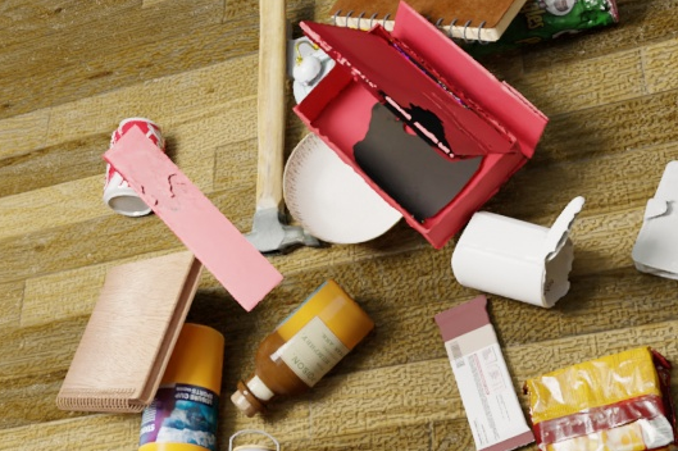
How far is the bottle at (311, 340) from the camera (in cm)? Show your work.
Edge pixels: (240, 411), (355, 300)
Real size ≈ 15.9 cm
Size in pixels = √((355 − 240)² + (411 − 300)²) = 160 px
Focal length ≈ 1180 px
Distance from the camera = focal length × real size / size in pixels = 1180 × 15.9 / 160 = 117.3 cm
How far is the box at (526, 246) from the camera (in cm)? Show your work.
Edge pixels: (451, 255), (573, 255)
Real size ≈ 11.4 cm
Size in pixels = 573 − 451 = 122 px
Distance from the camera = focal length × real size / size in pixels = 1180 × 11.4 / 122 = 110.3 cm
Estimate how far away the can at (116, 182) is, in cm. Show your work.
Edge pixels: (143, 117), (123, 216)
Real size ≈ 11.9 cm
Size in pixels = √((143 − 123)² + (216 − 117)²) = 101 px
Distance from the camera = focal length × real size / size in pixels = 1180 × 11.9 / 101 = 139.0 cm
